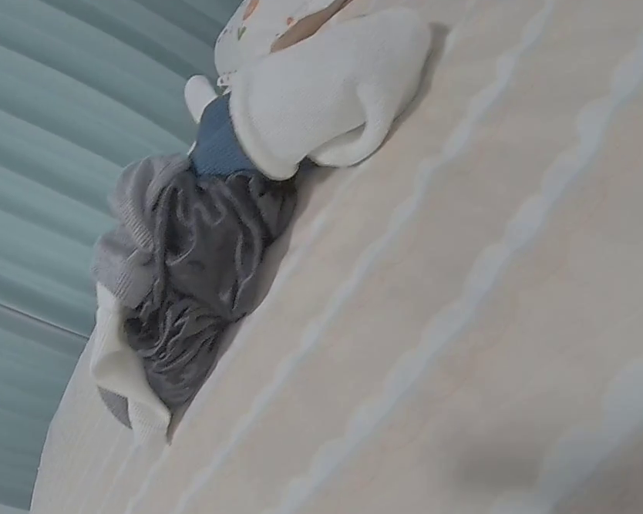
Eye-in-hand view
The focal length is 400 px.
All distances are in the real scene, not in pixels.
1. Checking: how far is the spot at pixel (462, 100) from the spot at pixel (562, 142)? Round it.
approx. 8 centimeters
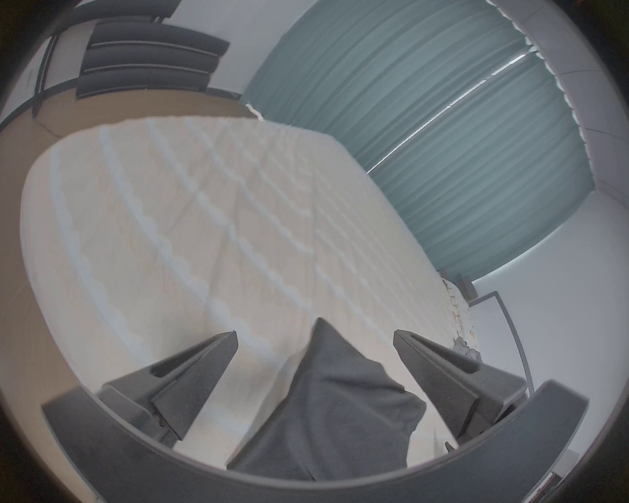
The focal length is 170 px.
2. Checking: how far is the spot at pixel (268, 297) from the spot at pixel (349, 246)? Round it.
approx. 24 centimeters
